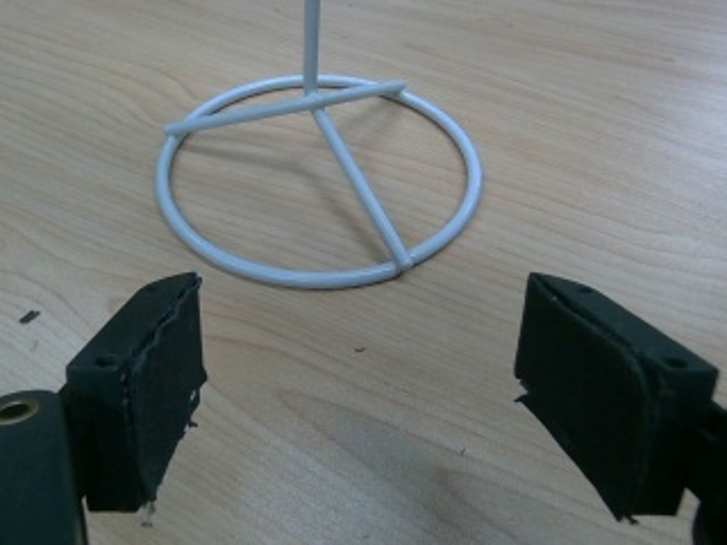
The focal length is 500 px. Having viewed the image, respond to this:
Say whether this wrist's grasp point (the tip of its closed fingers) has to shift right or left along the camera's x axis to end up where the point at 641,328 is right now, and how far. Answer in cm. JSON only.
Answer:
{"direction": "right", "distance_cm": 4.4}

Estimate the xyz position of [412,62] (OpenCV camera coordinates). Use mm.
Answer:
(26, -116, 274)

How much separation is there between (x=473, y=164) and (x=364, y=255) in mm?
67

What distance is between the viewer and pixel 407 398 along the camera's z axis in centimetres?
14.7

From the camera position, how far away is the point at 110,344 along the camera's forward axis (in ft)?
0.22

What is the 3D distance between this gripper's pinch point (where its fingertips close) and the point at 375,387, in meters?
0.04

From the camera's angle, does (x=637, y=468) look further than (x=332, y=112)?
No

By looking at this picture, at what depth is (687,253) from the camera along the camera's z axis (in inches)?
7.63

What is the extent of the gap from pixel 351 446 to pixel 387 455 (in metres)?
0.01

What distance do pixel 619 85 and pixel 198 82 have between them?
220 mm

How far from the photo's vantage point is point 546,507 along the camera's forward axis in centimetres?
13.1

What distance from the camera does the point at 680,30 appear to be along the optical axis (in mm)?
317

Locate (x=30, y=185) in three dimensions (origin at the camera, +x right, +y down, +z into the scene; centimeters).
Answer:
(-13.9, -3.7, 19.3)

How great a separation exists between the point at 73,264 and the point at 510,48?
0.26 m

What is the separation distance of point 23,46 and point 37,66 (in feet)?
0.09

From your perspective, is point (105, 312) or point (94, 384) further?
point (105, 312)

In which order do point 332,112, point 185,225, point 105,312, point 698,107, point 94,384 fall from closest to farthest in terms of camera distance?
point 94,384
point 105,312
point 185,225
point 332,112
point 698,107

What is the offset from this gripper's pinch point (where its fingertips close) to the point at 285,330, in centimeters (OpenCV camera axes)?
(-2.4, 1.2, 4.6)

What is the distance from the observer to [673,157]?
0.23 metres

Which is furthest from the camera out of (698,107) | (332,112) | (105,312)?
(698,107)

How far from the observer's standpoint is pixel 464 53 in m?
0.28

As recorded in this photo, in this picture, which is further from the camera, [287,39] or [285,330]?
[287,39]

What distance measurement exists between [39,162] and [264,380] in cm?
14.8

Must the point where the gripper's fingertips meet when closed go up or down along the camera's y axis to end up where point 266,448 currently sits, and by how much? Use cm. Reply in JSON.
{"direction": "down", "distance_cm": 4.2}

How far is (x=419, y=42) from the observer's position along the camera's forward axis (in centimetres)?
29.0

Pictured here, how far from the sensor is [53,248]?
0.565 ft

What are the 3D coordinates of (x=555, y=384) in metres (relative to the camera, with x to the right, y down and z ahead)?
(0.034, 0.020, 0.093)
